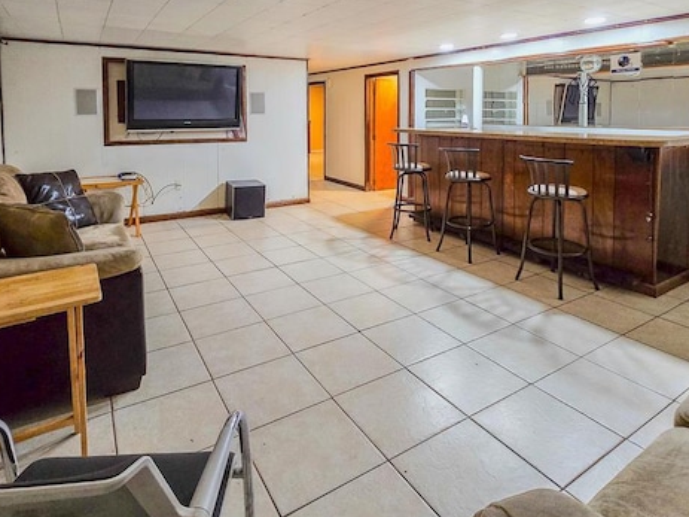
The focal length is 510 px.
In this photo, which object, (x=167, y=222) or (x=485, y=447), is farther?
(x=167, y=222)

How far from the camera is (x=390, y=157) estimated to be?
362 inches

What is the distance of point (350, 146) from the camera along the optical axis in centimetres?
931

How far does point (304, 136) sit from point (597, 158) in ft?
15.9

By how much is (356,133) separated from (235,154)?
8.45 ft

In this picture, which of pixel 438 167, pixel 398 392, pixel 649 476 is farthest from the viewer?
pixel 438 167

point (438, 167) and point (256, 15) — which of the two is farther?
point (438, 167)

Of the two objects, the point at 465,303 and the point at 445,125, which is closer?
the point at 465,303

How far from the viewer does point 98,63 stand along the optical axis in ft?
20.7

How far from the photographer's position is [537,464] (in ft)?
6.52

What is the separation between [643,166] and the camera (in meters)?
3.62

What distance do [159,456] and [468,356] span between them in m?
1.92

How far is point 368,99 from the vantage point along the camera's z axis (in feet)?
28.4

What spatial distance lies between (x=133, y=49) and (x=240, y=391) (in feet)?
17.7

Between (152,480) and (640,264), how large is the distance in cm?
399

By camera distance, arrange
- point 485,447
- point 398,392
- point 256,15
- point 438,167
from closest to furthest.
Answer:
point 485,447
point 398,392
point 256,15
point 438,167

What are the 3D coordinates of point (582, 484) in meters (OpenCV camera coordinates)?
(0.90, 0.85, 1.87)

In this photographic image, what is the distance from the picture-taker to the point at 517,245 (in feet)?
16.1

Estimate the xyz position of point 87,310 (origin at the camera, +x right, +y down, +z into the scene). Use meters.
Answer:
(-1.18, 0.24, 2.45)

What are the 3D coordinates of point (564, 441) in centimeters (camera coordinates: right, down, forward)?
(95, 78, 212)

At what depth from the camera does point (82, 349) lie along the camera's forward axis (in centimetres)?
216

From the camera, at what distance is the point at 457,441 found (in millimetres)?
2160

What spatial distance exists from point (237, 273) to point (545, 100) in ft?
14.5
